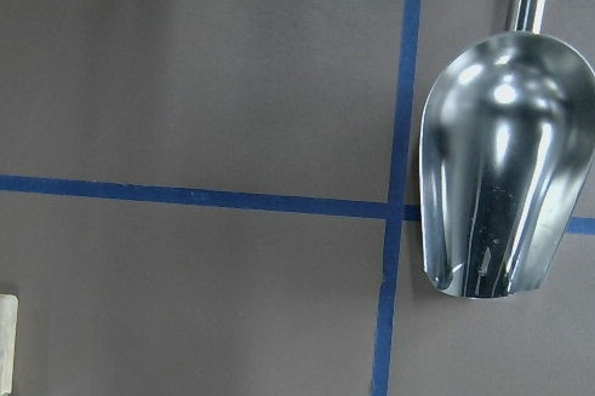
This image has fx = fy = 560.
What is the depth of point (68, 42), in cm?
35.6
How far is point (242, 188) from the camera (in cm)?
35.3
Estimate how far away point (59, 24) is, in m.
0.36
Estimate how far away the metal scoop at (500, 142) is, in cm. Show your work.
Physical span ≈ 9.5 cm
Edge pixels: (421, 132), (591, 155)
Apparent span = √((591 − 421)² + (155 − 132)²) = 172 px
Depth = focal length × physical span ÷ apparent span = 560 × 9.5 ÷ 172 = 30.9 cm
